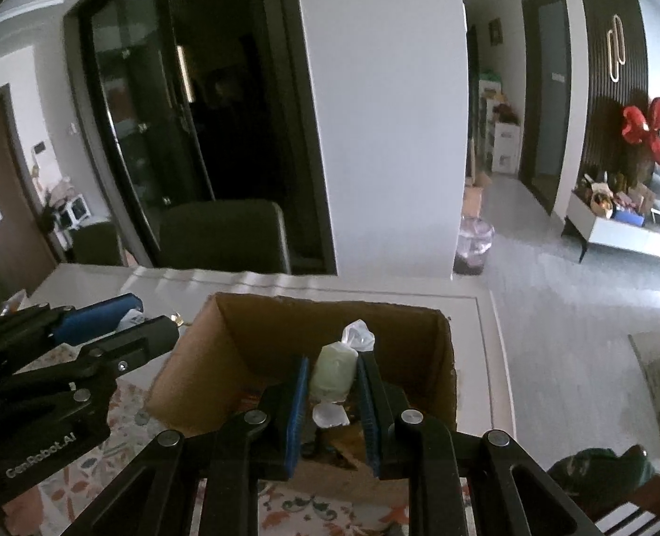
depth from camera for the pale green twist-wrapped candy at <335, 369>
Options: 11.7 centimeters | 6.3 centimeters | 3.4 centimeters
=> 11.7 centimeters
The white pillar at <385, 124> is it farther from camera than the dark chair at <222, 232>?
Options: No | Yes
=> Yes
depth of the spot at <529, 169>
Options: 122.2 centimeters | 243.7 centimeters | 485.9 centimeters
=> 243.7 centimeters
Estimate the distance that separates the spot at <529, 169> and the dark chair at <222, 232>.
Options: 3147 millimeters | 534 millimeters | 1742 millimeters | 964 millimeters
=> 3147 millimeters
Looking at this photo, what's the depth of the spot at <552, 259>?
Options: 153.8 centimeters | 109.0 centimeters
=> 153.8 centimeters
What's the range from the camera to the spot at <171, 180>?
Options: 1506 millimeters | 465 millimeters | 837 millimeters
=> 1506 millimeters
